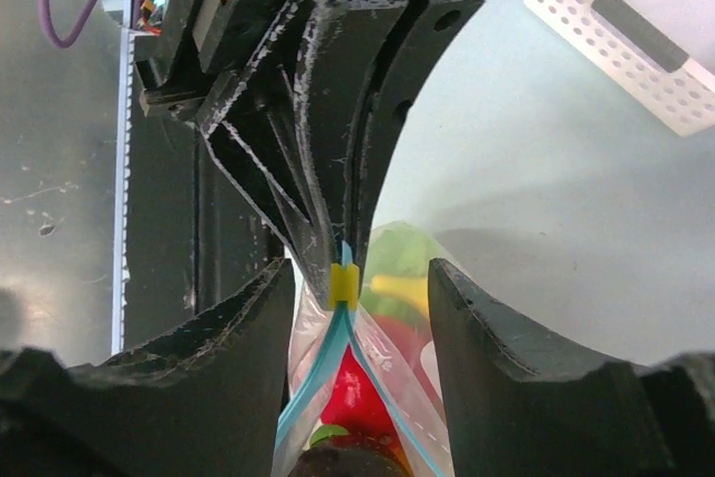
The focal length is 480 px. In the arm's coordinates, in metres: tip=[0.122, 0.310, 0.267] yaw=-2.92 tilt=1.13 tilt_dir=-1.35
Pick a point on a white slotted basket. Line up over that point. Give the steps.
White slotted basket: at (695, 99)
Spot straight below the gripper: (360, 271)
Offset right in the image ≈ 0.258 m
Offset up in the image ≈ 0.155 m
Image right, in the arm's axes = (cos(yaw), sin(yaw)) = (cos(-2.92), sin(-2.92)) = (-0.976, -0.220)
Image up, in the arm's axes = (-sin(yaw), cos(yaw)) = (0.220, -0.976)
Move = offset right * image right + offset up * image up = 0.258 * (-0.976, -0.220) + 0.155 * (0.220, -0.976) = (-0.218, -0.208) m
Goal = tip + move = (0.122, 0.310) + (-0.218, -0.208) = (-0.096, 0.102) m
Distance to move = sqrt((-0.218)^2 + (-0.208)^2) = 0.301 m
Lined up before the move (within 0.02 m)? 0.301 >= 0.02, so no
